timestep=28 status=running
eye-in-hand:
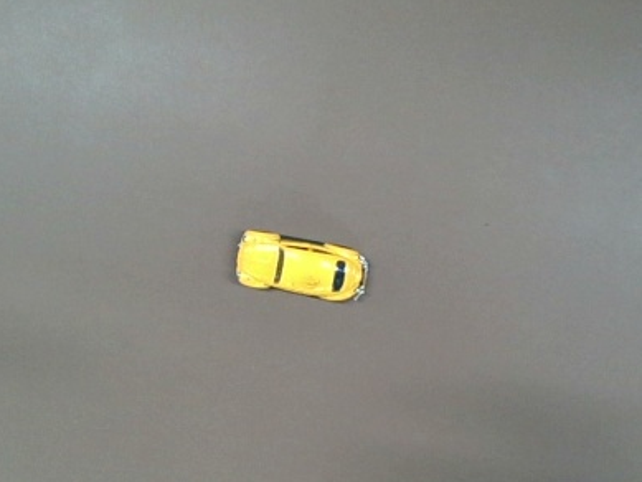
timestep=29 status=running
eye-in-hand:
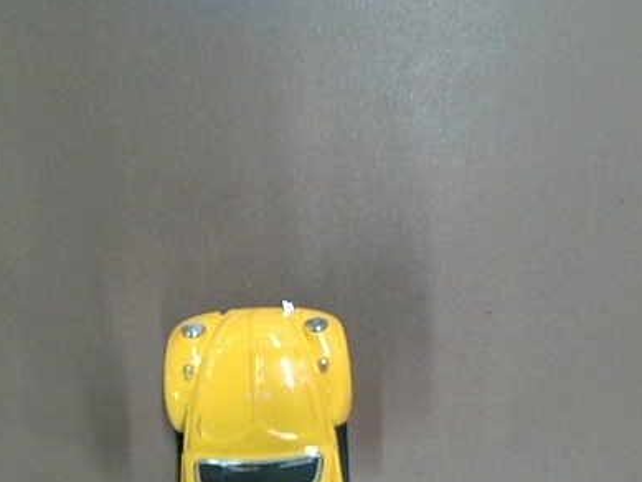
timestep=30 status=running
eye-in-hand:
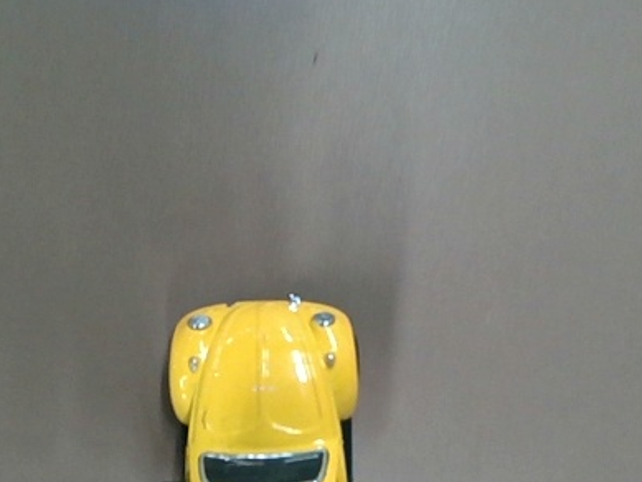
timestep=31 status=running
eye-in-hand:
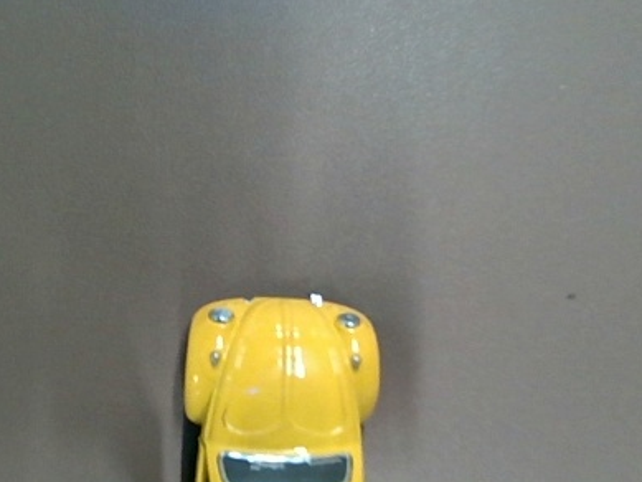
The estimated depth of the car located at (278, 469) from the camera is 12.8 cm.
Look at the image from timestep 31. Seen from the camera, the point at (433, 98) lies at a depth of 17.4 cm.
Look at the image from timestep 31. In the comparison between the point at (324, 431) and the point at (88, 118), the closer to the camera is the point at (324, 431).
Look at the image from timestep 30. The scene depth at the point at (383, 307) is 17.6 cm.
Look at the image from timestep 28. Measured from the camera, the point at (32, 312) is 56.1 cm away.
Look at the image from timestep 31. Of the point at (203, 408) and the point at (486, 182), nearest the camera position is the point at (203, 408).
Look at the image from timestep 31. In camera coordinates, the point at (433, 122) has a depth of 17.3 cm.
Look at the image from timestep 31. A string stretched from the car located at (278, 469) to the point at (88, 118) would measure 9.9 cm.
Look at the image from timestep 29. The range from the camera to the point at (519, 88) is 18.4 cm.
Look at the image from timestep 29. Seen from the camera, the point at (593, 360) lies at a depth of 18.0 cm.
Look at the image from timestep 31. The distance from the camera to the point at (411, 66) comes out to 17.3 cm.
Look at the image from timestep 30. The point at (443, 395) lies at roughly 17.7 cm from the camera.
